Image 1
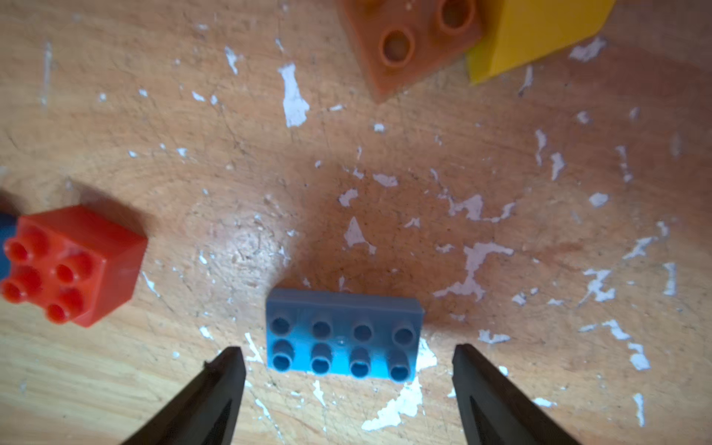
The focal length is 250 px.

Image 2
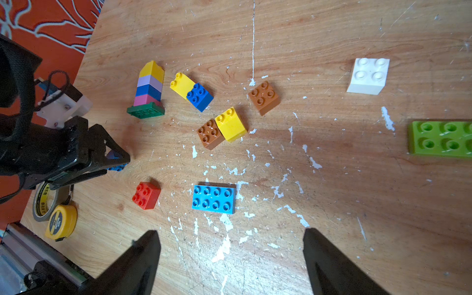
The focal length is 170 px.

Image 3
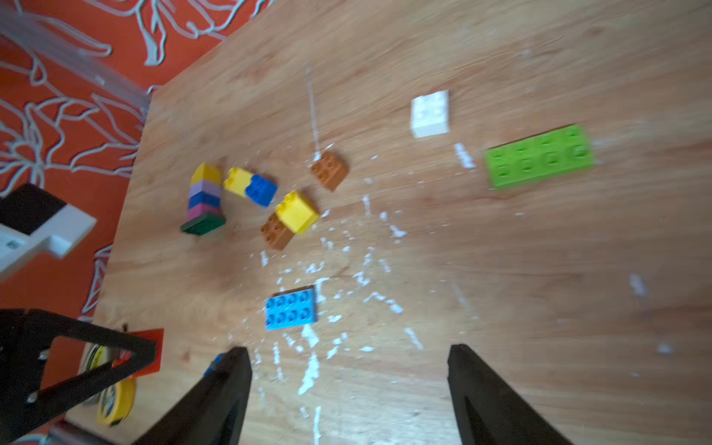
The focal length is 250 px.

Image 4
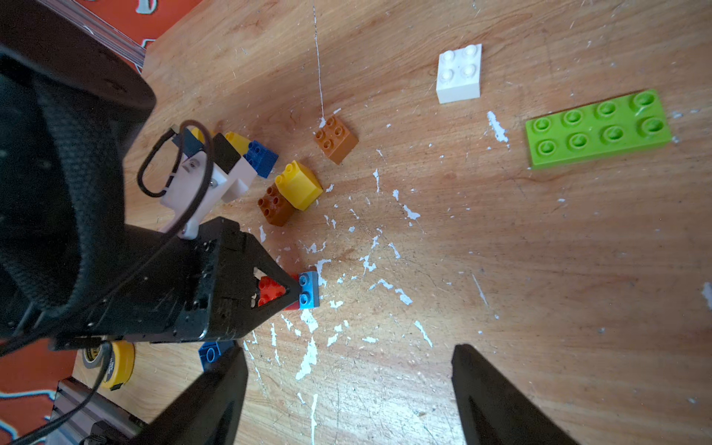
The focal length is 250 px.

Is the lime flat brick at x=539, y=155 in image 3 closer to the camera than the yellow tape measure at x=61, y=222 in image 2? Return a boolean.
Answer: True
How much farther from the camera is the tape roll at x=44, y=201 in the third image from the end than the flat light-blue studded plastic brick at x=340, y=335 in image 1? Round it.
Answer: 29 centimetres
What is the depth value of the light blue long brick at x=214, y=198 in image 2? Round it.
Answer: 23 centimetres
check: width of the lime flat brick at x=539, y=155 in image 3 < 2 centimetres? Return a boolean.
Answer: False
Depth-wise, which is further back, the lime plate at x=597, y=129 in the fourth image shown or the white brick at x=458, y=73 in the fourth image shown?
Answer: The white brick
